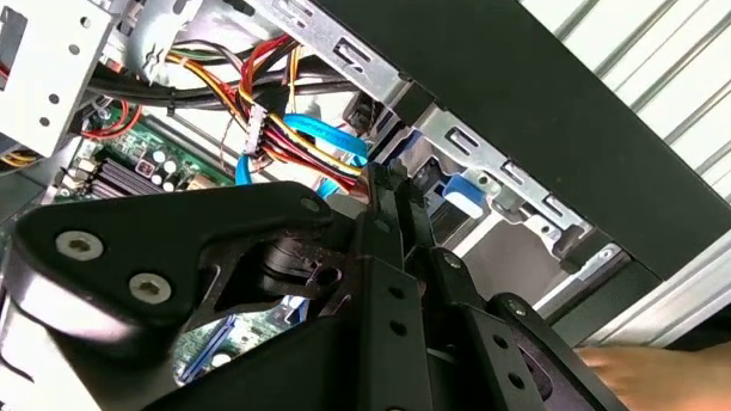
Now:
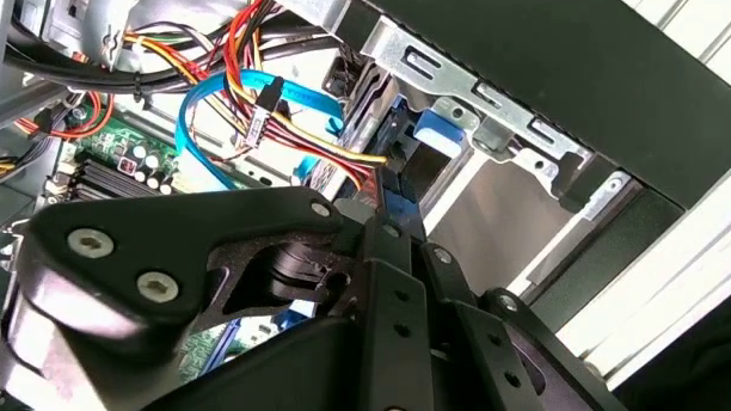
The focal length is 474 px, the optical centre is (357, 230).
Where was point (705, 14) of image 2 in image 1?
[689, 89]
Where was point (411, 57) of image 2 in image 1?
[454, 136]
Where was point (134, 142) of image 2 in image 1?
[154, 146]
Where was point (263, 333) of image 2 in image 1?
[254, 335]
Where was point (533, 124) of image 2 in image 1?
[547, 200]
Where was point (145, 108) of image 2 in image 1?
[168, 114]
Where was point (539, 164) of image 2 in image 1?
[545, 228]
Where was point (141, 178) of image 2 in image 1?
[158, 181]
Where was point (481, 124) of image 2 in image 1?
[501, 191]
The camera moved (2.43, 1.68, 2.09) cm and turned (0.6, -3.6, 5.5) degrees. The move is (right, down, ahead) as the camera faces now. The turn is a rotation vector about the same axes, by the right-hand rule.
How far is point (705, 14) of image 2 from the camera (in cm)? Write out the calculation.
Match in image 1: (689, 89)
Lens distortion: small
Without the rotation = (689, 89) rotated by (-0.6, 3.6, -5.5) degrees = (718, 54)
Disparity in y = 54 - 14 = 40 px
Pixels from centre = 54 - 230 = -176 px
Depth = (focal length * move down - pixels from centre * move ahead) / disparity = (474 * 1.68 - (-176) * 2.09) / 40 = (796.32 - (-367.84)) / 40 = 1164.16 / 40 = 29.1 cm
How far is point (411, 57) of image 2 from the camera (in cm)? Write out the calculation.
Match in image 1: (454, 136)
Lens distortion: small
Without the rotation = (454, 136) rotated by (-0.6, 3.6, -5.5) degrees = (476, 129)
Disparity in y = 129 - 57 = 72 px
Pixels from centre = 129 - 230 = -101 px
Depth = (focal length * move down - pixels from centre * move ahead) / disparity = (474 * 1.68 - (-101) * 2.09) / 72 = (796.32 - (-211.09)) / 72 = 1007.41 / 72 = 14.0 cm
